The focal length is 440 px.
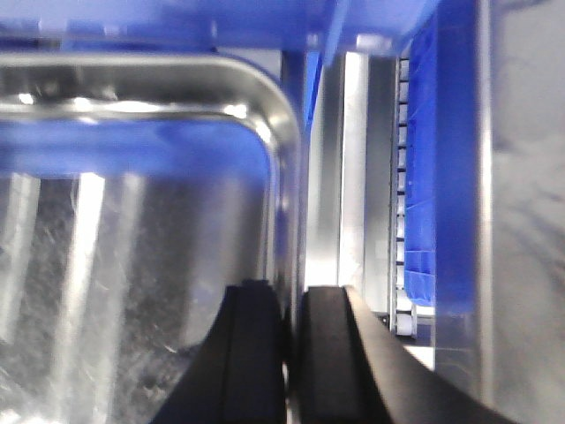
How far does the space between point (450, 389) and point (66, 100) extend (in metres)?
0.172

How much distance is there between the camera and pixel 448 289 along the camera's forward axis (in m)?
0.161

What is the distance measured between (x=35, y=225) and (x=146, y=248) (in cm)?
5.0

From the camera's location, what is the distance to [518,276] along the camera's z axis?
146 millimetres

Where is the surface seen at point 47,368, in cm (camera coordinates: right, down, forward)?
(-9.6, 7.0, 18.0)

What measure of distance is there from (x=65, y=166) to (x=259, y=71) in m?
0.093

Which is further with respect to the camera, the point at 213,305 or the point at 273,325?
the point at 213,305

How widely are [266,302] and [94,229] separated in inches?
4.19

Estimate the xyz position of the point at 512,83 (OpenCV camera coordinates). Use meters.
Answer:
(0.080, -0.040, 0.153)

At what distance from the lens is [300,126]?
6.32 inches

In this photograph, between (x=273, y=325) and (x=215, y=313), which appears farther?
(x=215, y=313)

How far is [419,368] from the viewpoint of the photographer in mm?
79

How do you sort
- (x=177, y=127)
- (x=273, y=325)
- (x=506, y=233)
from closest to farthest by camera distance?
(x=273, y=325)
(x=506, y=233)
(x=177, y=127)

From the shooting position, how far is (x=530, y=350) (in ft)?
0.465

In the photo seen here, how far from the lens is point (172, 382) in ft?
0.572

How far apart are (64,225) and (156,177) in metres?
0.044

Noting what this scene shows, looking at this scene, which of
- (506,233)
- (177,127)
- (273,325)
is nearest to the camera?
(273,325)

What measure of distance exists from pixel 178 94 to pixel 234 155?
3.2 cm

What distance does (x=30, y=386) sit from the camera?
7.08 inches

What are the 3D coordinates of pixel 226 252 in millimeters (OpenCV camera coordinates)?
(-22, 22, 175)

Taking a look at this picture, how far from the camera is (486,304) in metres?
0.143

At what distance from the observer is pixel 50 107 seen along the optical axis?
18.0 centimetres
